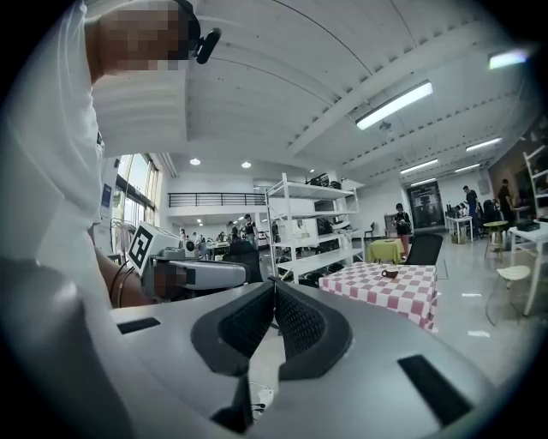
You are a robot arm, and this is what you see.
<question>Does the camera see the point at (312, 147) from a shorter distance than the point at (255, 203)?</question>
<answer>yes</answer>
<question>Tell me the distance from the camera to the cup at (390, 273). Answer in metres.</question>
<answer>around 0.71 m</answer>
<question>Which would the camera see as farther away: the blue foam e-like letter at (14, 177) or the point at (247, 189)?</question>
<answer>not found</answer>
